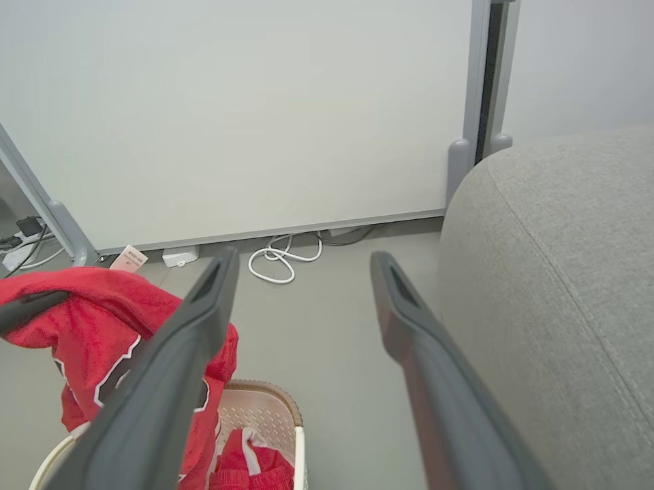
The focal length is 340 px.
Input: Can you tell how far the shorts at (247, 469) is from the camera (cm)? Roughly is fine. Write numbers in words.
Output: Forty centimetres.
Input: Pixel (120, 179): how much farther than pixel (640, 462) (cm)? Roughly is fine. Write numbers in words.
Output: Fifty-six centimetres.
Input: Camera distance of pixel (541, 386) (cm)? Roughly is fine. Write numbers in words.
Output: Twenty-two centimetres.
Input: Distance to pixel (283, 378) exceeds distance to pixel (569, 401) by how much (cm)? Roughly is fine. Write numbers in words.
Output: Thirty-eight centimetres.
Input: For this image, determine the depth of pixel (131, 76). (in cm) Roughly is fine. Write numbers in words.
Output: Fifty-nine centimetres.
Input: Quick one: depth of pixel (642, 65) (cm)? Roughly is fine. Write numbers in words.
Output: Fifty-seven centimetres.
